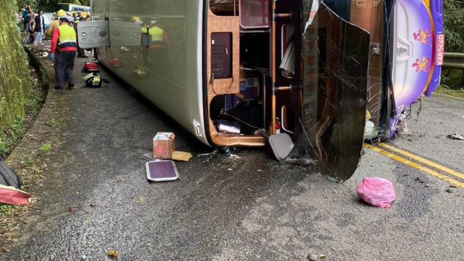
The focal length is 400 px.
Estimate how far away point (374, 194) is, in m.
3.689
